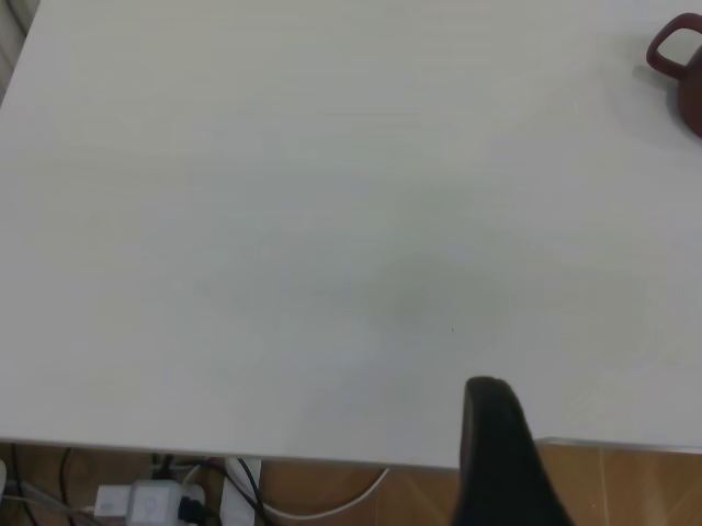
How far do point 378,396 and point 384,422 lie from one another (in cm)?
1.8

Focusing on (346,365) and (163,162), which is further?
(163,162)

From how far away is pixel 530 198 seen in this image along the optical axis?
0.535 m

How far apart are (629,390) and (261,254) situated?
0.282 meters

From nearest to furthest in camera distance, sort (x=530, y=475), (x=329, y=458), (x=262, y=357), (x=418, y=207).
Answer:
(x=530, y=475)
(x=329, y=458)
(x=262, y=357)
(x=418, y=207)

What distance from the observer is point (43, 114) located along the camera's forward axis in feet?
1.860

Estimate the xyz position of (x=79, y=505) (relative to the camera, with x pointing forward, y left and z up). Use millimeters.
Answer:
(1226, 504, -425)

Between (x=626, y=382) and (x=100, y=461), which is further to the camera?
(x=100, y=461)

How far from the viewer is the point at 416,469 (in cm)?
45.5

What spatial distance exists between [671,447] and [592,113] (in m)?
0.277

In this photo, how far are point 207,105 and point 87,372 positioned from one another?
0.791 ft

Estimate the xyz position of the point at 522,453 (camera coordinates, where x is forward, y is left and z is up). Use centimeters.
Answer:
(9.7, -2.3, -2.6)

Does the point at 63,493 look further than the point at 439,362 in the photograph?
Yes

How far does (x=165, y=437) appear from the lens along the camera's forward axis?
455mm

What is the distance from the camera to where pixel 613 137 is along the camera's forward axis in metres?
0.560

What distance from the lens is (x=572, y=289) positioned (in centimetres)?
50.3

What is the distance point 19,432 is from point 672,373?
0.450m

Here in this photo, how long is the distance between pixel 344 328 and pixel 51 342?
209mm

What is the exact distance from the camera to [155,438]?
1.492ft

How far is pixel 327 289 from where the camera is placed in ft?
1.646

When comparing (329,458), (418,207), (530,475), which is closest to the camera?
(530,475)

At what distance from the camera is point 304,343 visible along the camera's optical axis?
484 mm

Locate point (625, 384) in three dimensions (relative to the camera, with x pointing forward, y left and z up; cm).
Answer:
(47.3, -18.6, -7.9)
